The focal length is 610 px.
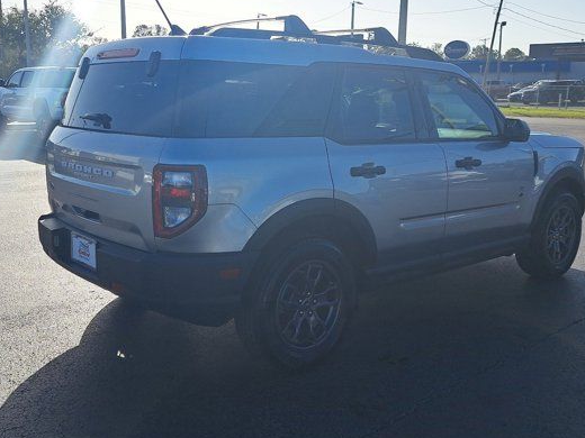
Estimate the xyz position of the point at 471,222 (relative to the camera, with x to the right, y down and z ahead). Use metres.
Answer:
(1.35, 0.03, 4.63)

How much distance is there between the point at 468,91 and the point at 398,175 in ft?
4.14

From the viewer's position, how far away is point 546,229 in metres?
5.35

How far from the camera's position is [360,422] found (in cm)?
311

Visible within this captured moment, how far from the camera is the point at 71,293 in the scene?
16.0ft

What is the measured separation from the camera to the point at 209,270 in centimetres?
315

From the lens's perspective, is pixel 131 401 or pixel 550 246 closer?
pixel 131 401

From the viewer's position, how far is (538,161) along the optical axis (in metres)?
5.15

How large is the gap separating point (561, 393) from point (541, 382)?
14 centimetres

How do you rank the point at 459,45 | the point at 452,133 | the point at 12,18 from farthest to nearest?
the point at 12,18
the point at 459,45
the point at 452,133

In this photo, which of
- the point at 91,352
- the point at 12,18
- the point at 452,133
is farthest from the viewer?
the point at 12,18

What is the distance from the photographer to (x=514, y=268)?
595cm

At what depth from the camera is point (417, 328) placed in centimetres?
438

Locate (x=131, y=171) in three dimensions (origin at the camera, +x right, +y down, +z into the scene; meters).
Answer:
(-0.87, -0.26, 3.23)

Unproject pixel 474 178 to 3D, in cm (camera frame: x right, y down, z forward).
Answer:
(135, -31, 455)

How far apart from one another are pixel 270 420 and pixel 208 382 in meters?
0.53

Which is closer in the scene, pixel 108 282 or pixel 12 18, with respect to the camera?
pixel 108 282

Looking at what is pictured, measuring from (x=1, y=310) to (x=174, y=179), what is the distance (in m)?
2.28

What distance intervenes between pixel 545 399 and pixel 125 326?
2.71 meters

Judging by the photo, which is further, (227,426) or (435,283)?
(435,283)

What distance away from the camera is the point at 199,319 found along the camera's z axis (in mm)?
3276

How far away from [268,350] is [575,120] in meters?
29.4

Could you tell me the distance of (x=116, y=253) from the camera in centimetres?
332
